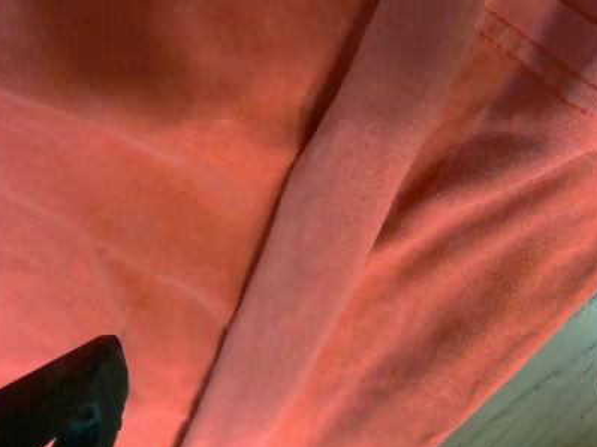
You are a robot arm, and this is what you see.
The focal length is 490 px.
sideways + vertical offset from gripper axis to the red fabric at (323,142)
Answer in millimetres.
Left: 11 mm and up: 24 mm.
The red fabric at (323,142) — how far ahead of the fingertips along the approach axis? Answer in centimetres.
6.9 cm.
